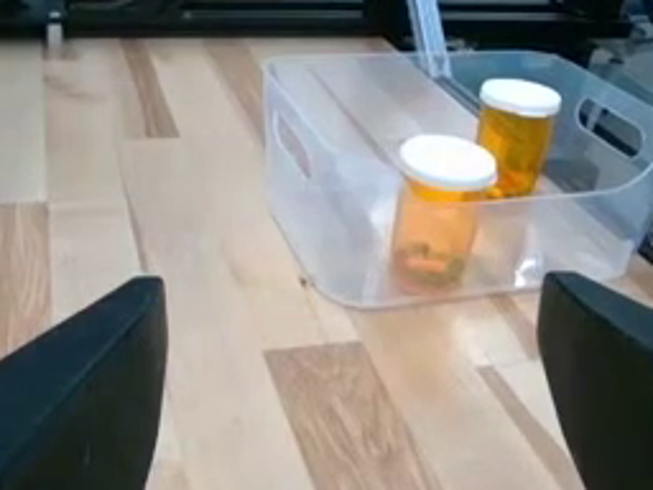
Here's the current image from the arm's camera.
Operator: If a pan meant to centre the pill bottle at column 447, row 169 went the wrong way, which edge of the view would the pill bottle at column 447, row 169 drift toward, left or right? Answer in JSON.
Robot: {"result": "right"}
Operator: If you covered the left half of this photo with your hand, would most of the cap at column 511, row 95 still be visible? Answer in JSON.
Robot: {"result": "yes"}
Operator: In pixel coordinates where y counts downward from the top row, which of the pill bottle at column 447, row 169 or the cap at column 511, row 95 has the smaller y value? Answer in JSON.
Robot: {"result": "the cap"}
